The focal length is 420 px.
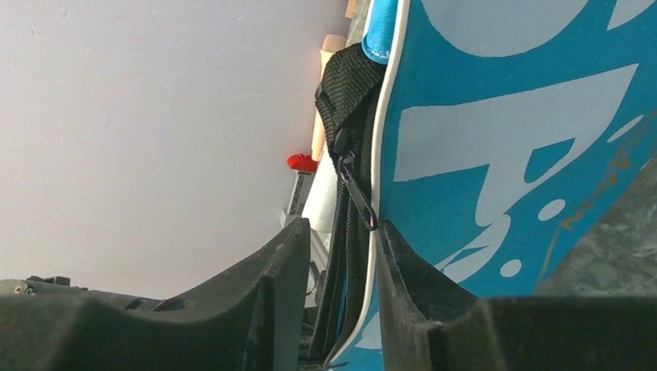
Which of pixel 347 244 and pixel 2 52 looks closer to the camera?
pixel 347 244

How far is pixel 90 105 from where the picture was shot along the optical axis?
0.68 meters

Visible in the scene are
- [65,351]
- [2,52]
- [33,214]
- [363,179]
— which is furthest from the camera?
[33,214]

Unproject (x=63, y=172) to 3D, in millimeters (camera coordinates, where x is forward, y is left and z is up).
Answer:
(713, 434, 23)

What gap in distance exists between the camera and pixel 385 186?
5.58 inches

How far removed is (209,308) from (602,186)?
255mm

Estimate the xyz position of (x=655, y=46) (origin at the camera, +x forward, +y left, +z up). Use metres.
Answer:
(0.152, -0.128, 0.054)

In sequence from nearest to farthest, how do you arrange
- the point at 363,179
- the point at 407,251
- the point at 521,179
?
the point at 407,251
the point at 363,179
the point at 521,179

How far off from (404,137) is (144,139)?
2.266 ft

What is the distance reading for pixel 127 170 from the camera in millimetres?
746

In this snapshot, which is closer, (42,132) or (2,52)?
(2,52)

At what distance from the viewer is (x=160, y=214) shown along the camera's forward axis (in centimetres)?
80.4

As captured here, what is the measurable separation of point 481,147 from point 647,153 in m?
0.16

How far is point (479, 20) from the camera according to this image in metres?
0.11

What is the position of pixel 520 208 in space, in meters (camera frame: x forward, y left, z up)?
(0.208, -0.099, -0.012)

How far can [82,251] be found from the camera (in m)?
0.79

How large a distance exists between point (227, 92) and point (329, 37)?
0.20 meters

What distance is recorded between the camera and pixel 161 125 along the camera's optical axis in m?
0.73

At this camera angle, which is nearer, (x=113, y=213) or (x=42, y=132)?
(x=42, y=132)

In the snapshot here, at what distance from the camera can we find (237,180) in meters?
0.82

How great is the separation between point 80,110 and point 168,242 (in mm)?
288

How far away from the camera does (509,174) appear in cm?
17.5

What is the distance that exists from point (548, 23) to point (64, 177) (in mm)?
781
